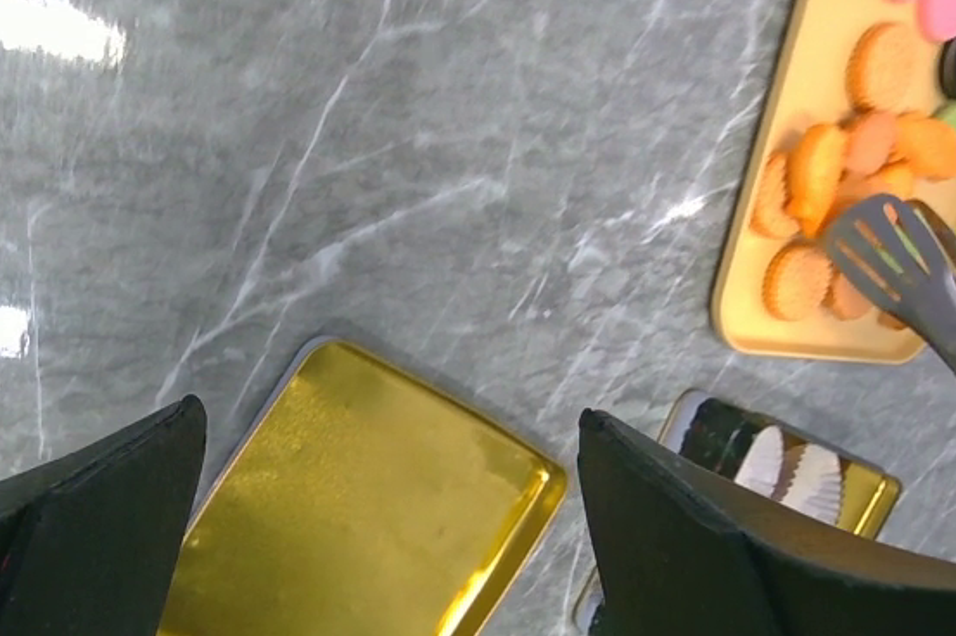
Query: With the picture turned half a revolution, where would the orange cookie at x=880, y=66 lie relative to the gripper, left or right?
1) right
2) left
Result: 2
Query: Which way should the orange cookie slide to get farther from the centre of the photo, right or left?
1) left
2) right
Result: 2
